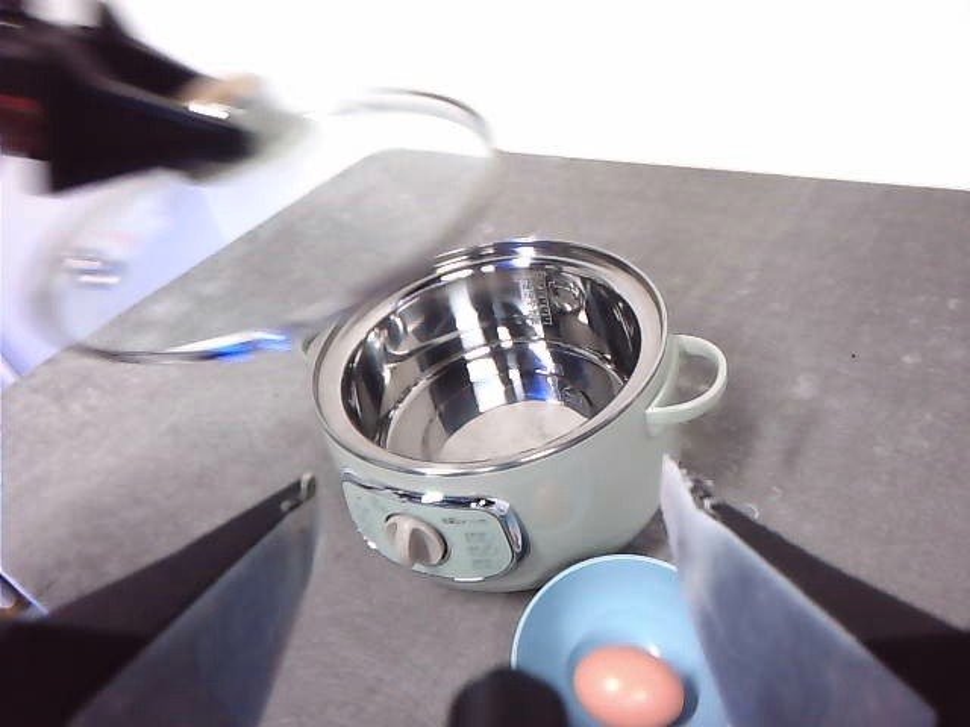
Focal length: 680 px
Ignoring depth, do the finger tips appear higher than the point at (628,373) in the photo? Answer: No.
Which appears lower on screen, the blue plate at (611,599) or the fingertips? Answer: The blue plate at (611,599).
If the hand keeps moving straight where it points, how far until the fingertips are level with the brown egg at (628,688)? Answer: About 155 millimeters.
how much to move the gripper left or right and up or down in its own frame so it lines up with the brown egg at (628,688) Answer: Right: 68 millimeters, then down: 214 millimeters.
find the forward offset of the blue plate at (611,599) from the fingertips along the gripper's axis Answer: About 206 millimeters.
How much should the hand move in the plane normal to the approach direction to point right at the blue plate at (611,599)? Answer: Right: 67 millimeters, then down: 201 millimeters.
